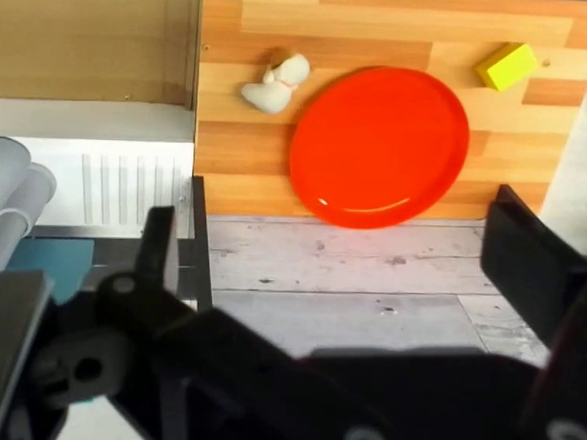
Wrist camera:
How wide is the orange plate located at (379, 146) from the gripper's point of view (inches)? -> 7.3
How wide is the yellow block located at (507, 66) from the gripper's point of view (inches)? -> 1.5
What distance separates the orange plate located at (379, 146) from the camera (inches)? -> 23.3
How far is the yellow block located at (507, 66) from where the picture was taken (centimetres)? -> 55.0
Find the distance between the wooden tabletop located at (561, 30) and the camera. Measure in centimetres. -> 55.5
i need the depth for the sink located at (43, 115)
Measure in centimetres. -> 62.1
